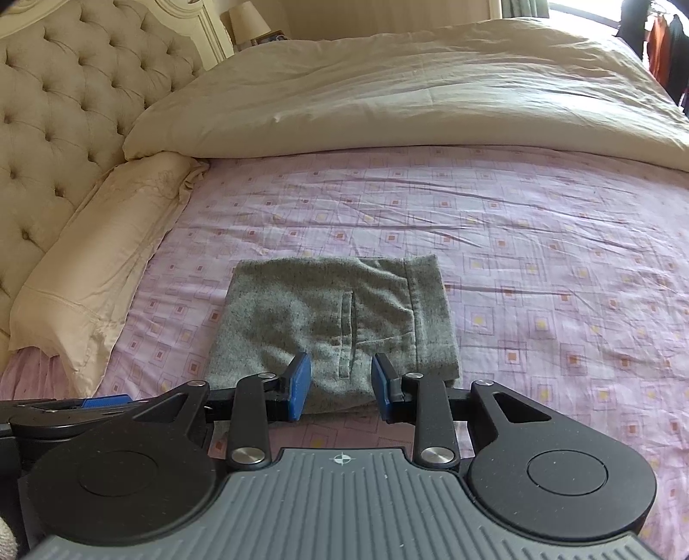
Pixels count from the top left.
depth at the cream duvet at (409, 86) (meters) = 0.664
the spot at (287, 32)/the spot at (521, 228) farther from lens = spot at (287, 32)
camera depth of the spot at (390, 85) (meters) = 0.688
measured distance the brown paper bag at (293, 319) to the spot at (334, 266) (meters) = no brown paper bag visible
